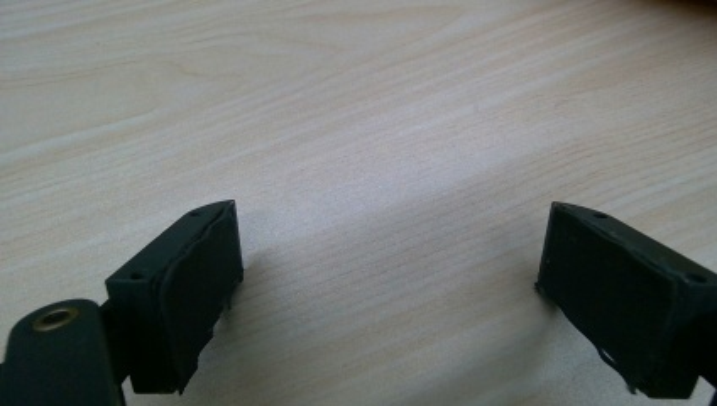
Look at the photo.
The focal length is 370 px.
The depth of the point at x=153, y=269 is 2.4 inches.
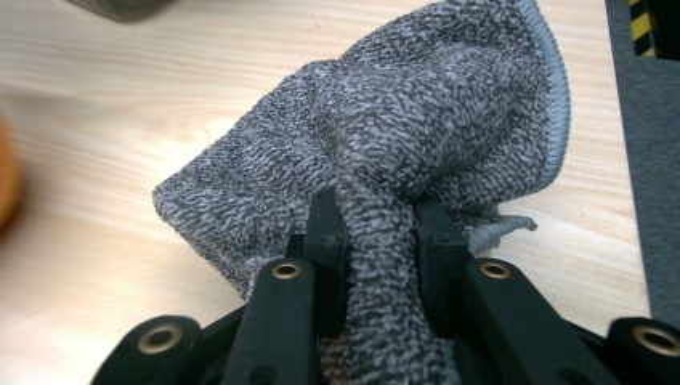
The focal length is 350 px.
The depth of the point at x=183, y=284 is 5.9 inches.
